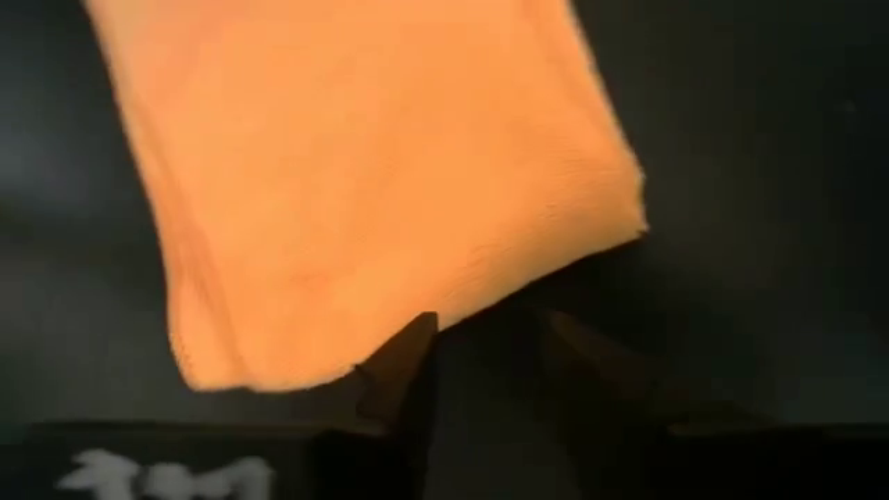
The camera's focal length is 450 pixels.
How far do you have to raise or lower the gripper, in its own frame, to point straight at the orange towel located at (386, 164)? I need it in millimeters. 30 mm up
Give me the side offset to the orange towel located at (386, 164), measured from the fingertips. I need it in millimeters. 31 mm left
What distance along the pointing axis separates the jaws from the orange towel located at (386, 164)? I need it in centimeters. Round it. 6 cm
